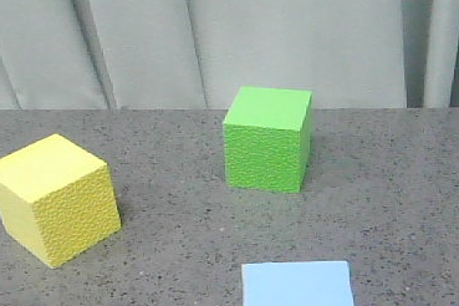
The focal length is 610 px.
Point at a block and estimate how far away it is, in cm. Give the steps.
Position in the image: (51, 187)
Edges: (32, 145), (81, 251)
Apparent size = sqrt((81 - 32)^2 + (251 - 145)^2) = 117 px
True size: about 8.3 cm
Distance = focal length * true size / apparent size = 610 * 8.3 / 117 = 43.3 cm
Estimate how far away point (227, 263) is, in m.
0.429
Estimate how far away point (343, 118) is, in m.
0.580
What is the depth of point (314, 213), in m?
0.470
